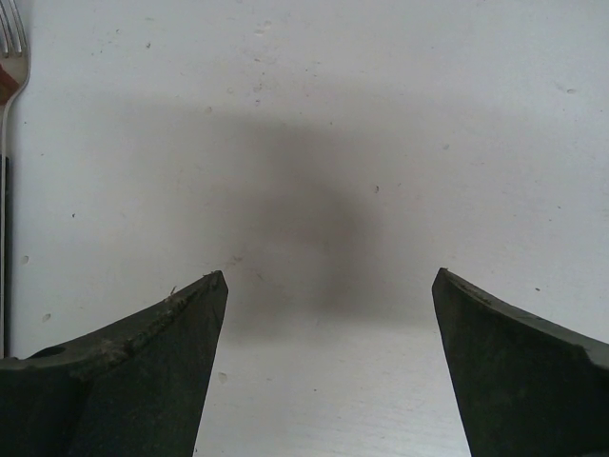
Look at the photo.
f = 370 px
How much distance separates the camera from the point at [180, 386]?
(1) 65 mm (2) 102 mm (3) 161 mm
(2)
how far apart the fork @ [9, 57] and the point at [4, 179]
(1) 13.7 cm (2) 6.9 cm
(2)
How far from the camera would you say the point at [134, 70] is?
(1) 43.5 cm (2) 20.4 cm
(2)
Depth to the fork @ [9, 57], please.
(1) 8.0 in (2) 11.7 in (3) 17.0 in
(1)
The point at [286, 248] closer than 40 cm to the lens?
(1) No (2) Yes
(2)
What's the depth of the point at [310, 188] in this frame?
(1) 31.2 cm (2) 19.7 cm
(2)
